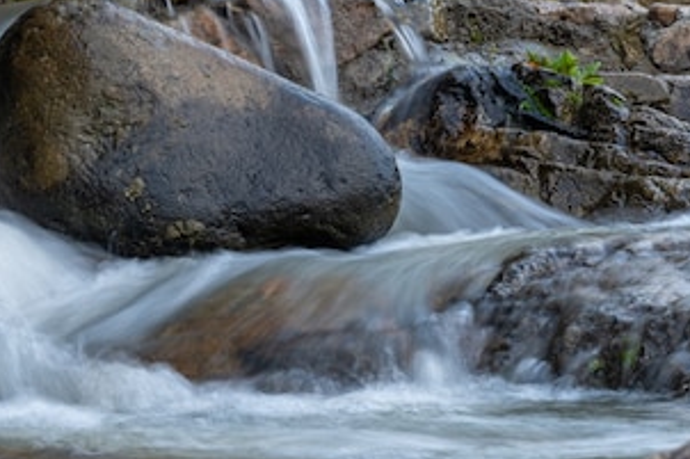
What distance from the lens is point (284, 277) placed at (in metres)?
6.04

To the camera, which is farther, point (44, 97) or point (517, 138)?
point (517, 138)

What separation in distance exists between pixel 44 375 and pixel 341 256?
4.71ft

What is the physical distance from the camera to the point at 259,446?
437 centimetres

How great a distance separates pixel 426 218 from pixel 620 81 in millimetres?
2105

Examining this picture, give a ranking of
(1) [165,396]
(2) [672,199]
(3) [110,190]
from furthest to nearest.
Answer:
(2) [672,199] > (3) [110,190] > (1) [165,396]

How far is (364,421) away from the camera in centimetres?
481

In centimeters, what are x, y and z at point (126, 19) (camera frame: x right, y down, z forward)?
(-90, -87, 677)

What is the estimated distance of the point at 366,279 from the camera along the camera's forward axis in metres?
5.99

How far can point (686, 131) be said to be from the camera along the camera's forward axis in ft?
28.0

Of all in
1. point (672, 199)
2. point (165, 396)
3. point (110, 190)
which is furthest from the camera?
point (672, 199)

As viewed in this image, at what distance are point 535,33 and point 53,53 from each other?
402cm

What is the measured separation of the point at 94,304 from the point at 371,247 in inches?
52.4

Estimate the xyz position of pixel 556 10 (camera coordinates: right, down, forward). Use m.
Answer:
(1.25, -1.30, 9.97)

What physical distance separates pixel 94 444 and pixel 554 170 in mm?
4166

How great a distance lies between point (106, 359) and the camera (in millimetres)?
5610

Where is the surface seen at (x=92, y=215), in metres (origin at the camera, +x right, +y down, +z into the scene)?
(-1.01, -0.06, 6.53)

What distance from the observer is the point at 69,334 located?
5850 millimetres

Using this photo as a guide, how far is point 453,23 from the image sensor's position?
980 centimetres

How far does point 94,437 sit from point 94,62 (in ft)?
7.75

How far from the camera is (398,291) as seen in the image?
590 centimetres

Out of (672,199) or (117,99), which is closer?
(117,99)
